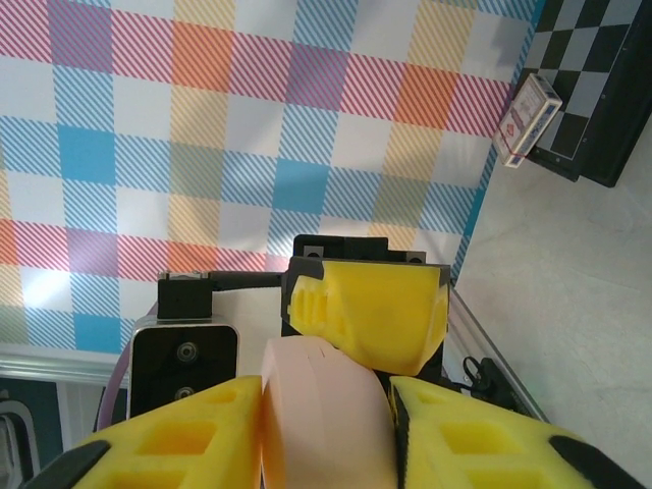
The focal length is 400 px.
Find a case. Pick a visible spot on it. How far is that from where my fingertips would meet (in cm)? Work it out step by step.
Where the fingertips would meet: at (327, 396), depth ≈ 9.3 cm
Case: at (326, 418), depth ≈ 7.8 cm
Forward = object depth - fingertip depth = 7.8 - 9.3 = -1.5 cm
Right of the fingertips ≈ 0.0 cm
Down from the fingertips ≈ -0.1 cm
Distance = √(forward² + right² + down²) = √((-1.5)² + 0.0² + (-0.1)²) = 1.5 cm
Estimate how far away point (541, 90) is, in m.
0.428
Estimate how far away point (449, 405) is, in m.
0.074
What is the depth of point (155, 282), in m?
0.757
